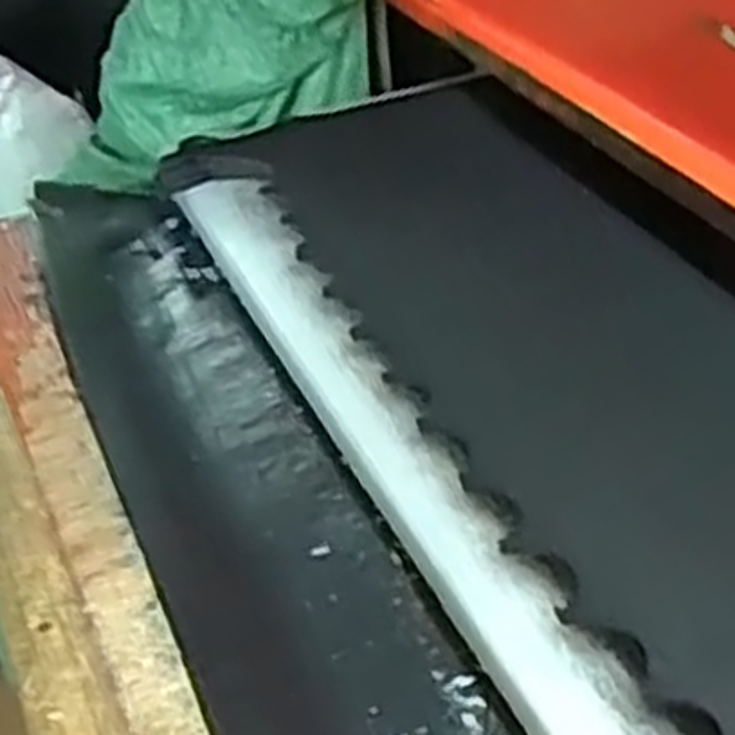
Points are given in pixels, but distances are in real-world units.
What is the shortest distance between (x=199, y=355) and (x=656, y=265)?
1.141ft

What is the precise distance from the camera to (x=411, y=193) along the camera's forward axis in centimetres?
106.5

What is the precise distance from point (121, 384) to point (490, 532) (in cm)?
31.0

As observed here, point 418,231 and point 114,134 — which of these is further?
point 114,134

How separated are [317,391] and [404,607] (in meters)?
0.185

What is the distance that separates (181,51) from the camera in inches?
43.92

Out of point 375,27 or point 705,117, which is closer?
point 705,117

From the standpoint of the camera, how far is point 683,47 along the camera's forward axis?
92.3 centimetres

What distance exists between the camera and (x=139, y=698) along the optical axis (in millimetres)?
640

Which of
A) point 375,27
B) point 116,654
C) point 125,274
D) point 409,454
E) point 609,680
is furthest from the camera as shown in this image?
point 375,27

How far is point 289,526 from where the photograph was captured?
752mm

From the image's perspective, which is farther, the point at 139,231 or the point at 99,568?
the point at 139,231

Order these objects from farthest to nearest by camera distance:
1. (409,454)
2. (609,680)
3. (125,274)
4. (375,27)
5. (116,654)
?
(375,27)
(125,274)
(409,454)
(116,654)
(609,680)

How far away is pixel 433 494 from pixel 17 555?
0.738 feet

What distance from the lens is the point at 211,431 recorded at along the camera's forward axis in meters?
0.841

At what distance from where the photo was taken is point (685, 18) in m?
0.892

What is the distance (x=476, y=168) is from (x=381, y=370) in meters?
0.322

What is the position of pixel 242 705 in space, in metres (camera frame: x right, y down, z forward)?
(-0.062, 0.168, 0.635)

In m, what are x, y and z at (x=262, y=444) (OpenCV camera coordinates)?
(-0.068, 0.049, 0.827)

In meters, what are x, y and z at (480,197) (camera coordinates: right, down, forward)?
(0.095, -0.143, 1.065)

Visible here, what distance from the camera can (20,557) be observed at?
0.673 meters

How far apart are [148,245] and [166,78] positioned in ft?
0.649

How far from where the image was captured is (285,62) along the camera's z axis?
1.163 metres
